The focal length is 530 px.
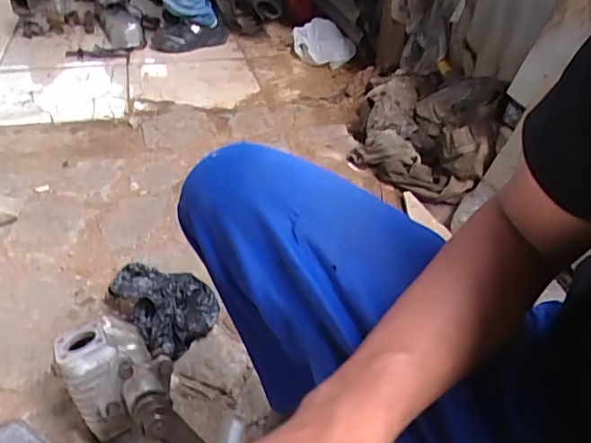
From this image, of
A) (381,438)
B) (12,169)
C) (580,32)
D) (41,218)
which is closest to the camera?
(381,438)

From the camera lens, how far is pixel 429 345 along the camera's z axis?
1.031 feet

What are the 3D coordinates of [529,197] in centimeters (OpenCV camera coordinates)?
(15.8, -1.6, 35.8)

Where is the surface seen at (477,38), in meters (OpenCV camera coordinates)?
(0.445, -0.450, 1.296)

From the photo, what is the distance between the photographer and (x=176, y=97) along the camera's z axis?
1.578 meters

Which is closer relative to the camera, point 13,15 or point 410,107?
point 410,107

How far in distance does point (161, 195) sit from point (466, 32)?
844 mm

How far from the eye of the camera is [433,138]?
1.231 metres

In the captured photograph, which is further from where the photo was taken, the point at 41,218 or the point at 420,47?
the point at 420,47

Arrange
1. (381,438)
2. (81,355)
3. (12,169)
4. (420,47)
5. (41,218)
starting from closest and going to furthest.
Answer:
1. (381,438)
2. (81,355)
3. (41,218)
4. (12,169)
5. (420,47)

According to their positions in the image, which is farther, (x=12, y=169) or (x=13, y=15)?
(x=13, y=15)

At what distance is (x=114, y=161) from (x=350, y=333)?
40.36 inches

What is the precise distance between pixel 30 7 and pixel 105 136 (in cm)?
84.9

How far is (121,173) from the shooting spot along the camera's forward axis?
4.010ft

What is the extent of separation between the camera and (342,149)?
1.311 metres

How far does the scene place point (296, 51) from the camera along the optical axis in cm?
180.2

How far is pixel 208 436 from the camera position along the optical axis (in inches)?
28.05

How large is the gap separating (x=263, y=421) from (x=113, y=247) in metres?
0.472

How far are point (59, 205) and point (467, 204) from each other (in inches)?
33.18

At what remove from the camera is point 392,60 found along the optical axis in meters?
1.523

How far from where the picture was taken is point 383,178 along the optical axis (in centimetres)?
116.6

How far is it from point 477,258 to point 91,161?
1.116 metres

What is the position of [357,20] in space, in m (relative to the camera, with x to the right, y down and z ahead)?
(0.210, -0.678, 1.781)
